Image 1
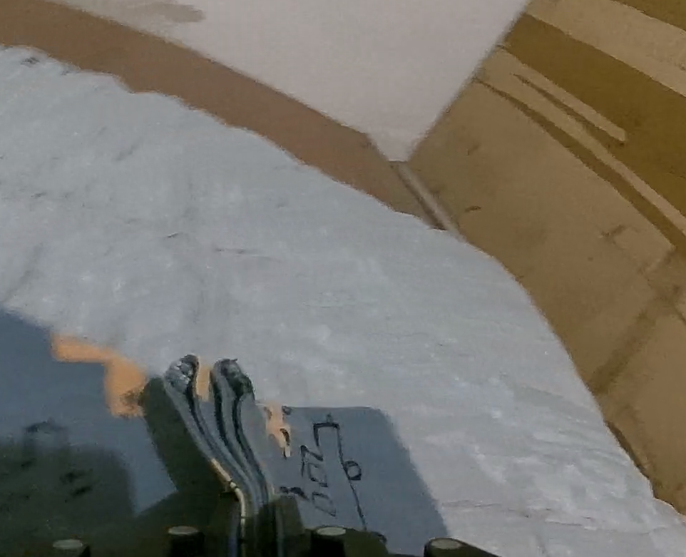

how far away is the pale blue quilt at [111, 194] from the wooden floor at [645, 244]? 92.0 centimetres.
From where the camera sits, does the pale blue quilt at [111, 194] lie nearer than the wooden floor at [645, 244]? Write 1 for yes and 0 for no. 1
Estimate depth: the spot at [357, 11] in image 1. 134.9 centimetres.
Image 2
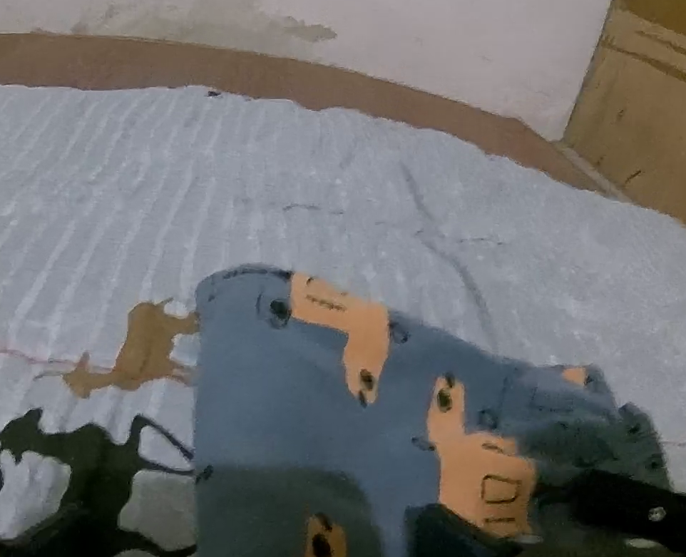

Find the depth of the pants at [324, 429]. 15.8 centimetres.
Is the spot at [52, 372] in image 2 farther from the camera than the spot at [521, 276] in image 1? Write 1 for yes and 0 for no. 0
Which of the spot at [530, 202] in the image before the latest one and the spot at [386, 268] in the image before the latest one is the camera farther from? The spot at [530, 202] in the image before the latest one.
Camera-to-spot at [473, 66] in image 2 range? 142.3 centimetres.
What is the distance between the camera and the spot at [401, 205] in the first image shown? 110.4 centimetres.
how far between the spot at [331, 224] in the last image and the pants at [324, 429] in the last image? 24.3 centimetres.
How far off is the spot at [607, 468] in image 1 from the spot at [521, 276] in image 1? 63.2 centimetres.
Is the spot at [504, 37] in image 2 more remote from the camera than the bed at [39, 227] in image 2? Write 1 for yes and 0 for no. 1
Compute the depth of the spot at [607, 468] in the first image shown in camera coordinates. 54.1 centimetres.
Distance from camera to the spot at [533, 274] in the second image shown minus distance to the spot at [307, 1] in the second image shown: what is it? -86.9 centimetres.
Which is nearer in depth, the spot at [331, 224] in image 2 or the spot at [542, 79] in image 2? The spot at [331, 224] in image 2.
